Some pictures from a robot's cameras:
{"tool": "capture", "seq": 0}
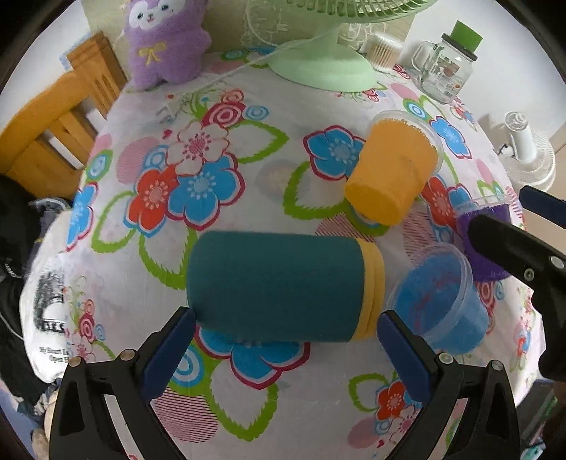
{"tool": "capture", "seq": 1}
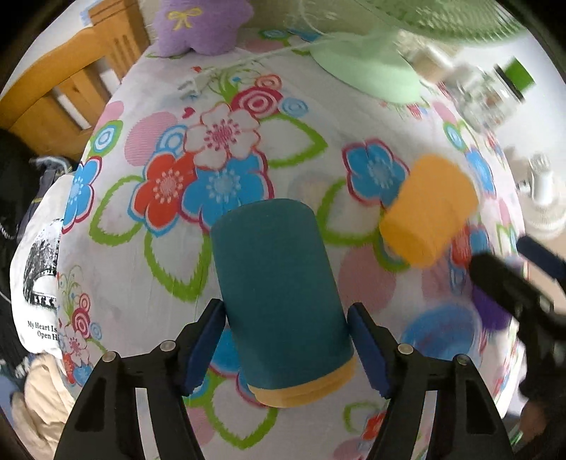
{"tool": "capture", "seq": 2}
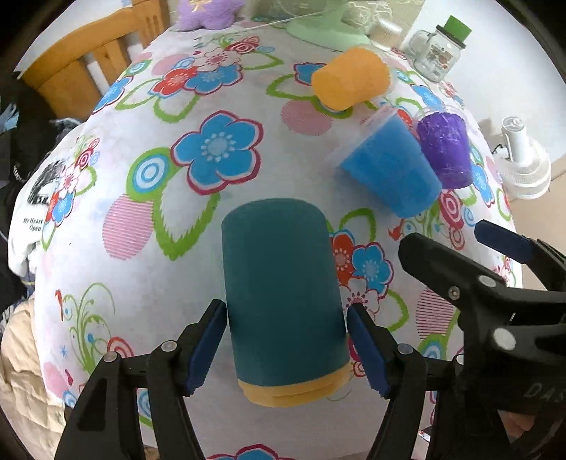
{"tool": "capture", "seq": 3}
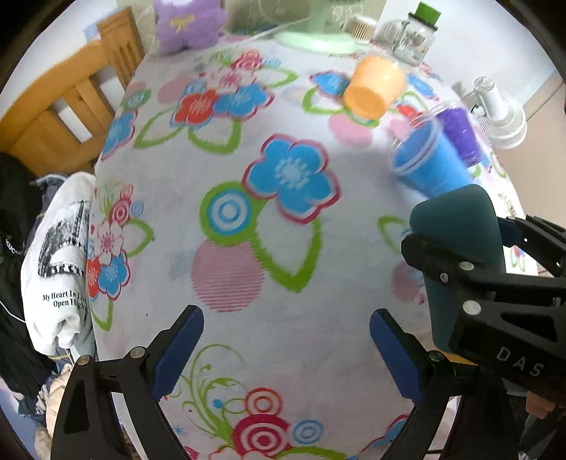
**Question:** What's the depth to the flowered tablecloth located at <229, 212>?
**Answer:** About 0.177 m

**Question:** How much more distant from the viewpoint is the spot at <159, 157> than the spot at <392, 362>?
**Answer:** About 0.105 m

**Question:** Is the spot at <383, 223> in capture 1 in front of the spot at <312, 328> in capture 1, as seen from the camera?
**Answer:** No

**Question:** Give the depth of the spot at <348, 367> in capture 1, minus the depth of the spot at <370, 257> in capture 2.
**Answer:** -0.071 m

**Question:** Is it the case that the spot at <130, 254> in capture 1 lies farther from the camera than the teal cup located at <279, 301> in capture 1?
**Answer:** Yes

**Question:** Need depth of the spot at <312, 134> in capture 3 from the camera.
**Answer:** About 0.207 m

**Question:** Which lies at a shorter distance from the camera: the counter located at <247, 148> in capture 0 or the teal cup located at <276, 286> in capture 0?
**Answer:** The teal cup

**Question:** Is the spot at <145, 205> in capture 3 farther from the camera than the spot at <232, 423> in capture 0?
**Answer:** Yes

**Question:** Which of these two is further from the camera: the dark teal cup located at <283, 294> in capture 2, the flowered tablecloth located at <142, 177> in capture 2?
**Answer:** The flowered tablecloth

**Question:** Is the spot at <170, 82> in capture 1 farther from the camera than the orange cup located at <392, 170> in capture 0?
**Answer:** Yes

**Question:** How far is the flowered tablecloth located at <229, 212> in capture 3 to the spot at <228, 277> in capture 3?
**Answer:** About 0.054 m

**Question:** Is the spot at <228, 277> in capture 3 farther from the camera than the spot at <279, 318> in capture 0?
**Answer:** Yes

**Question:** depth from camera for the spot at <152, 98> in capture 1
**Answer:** About 0.171 m

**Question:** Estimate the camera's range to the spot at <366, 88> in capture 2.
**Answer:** About 0.172 m

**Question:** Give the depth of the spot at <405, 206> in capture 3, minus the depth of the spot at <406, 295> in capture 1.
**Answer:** 0.032 m

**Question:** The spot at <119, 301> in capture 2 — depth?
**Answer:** About 0.134 m

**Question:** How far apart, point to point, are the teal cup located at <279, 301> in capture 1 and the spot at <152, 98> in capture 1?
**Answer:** About 0.255 m

